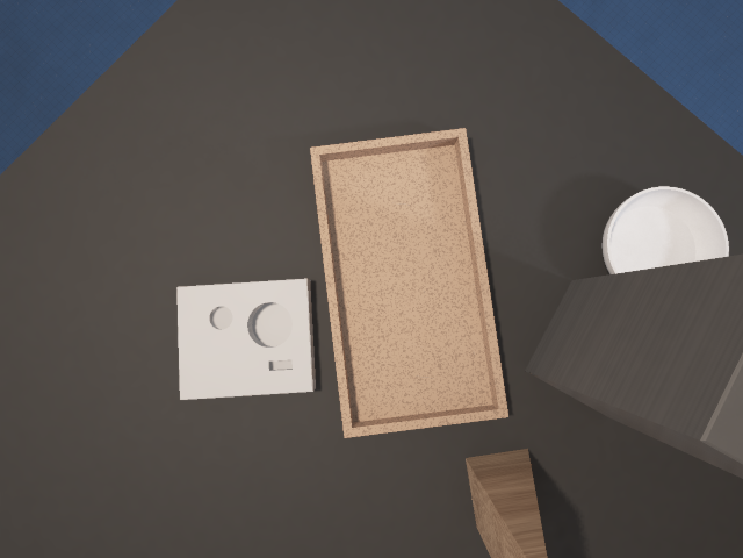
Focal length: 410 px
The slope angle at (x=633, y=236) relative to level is 0 degrees.
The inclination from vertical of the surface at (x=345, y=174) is 90 degrees.
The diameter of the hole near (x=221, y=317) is 1.5cm.
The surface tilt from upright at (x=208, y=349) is 90 degrees.
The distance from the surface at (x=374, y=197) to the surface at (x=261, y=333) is 11.5cm.
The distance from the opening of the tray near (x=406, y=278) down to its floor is 1.2cm.
